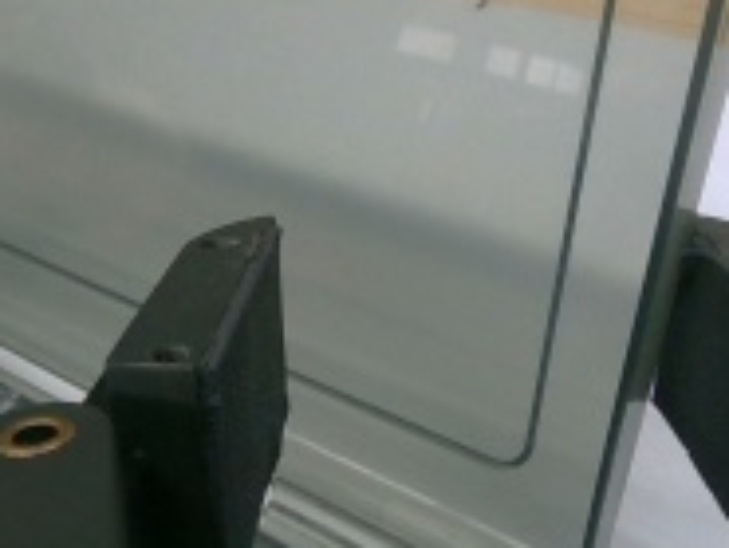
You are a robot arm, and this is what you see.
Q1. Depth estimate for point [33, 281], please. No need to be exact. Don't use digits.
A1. one hundred seventy-seven millimetres

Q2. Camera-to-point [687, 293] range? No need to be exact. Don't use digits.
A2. ninety-seven millimetres

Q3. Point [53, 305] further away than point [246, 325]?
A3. yep

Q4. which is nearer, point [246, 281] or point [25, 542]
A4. point [25, 542]

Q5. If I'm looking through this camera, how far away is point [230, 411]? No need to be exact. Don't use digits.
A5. eighty-one millimetres

